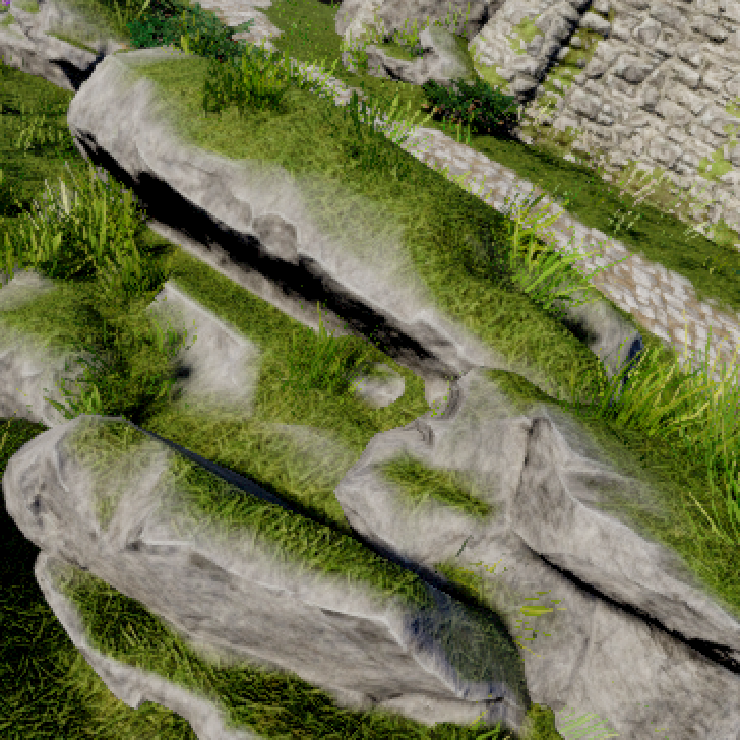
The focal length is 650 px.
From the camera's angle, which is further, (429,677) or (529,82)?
(529,82)

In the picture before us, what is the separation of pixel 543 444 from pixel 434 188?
8.64ft

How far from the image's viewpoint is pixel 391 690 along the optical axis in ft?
11.1

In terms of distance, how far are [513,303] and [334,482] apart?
1.88 metres

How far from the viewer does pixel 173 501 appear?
3011 millimetres

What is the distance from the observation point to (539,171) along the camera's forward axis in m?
11.7

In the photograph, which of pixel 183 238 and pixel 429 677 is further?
pixel 183 238

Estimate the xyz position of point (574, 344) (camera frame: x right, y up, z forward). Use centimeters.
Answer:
(150, 21, 484)

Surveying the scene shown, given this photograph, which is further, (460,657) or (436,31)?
(436,31)

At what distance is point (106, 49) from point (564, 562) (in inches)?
453

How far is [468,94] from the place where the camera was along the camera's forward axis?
40.2 ft

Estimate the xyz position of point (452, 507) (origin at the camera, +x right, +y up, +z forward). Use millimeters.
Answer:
(499, -813, 4132)

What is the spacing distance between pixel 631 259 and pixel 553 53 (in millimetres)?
5894

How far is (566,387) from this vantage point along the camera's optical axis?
4682 mm

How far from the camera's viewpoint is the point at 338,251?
513cm

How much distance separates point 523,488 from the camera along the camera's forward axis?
162 inches

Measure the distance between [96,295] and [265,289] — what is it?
1758 millimetres

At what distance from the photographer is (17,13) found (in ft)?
36.1

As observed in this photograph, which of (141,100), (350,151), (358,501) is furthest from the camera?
(141,100)

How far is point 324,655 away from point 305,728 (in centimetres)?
31

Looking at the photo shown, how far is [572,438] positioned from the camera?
155 inches

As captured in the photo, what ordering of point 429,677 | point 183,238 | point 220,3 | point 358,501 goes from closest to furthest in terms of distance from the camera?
point 429,677 → point 358,501 → point 183,238 → point 220,3

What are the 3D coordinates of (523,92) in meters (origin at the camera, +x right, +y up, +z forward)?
(3.29, 5.99, 13.40)
